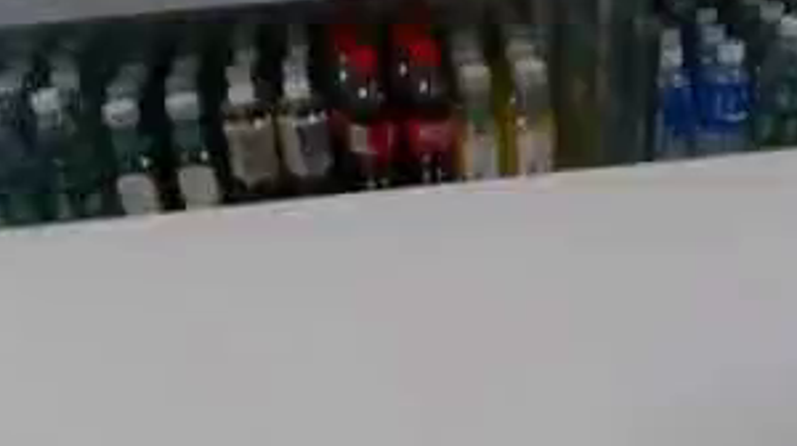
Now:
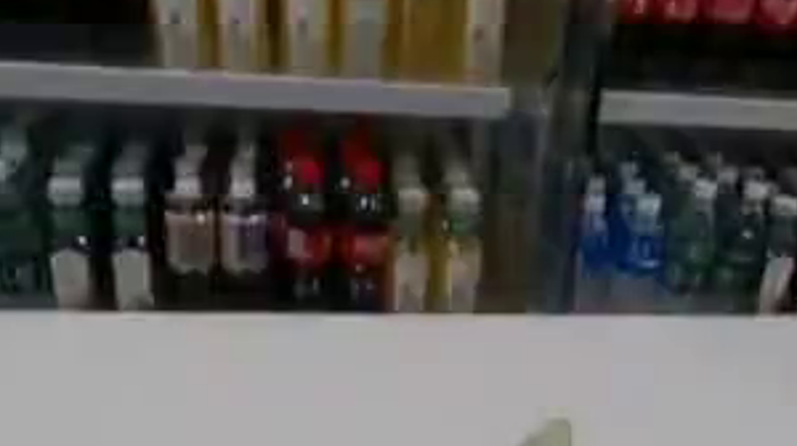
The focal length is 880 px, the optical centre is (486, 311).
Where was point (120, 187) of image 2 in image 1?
[174, 102]
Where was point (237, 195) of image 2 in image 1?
[292, 96]
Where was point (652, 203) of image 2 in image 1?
[734, 50]
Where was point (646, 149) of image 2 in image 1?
out of view
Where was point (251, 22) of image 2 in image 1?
out of view
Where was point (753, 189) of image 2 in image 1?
out of view
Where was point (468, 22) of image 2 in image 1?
out of view
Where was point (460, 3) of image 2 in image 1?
out of view
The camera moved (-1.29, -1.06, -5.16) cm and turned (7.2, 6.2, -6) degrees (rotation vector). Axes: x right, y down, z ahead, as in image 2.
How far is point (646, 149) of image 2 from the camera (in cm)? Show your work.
In image 1: out of view, so can't triangulate
Depth ≈ 139.6 cm
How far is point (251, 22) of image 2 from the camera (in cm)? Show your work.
In image 1: out of view, so can't triangulate
Depth ≈ 103.8 cm
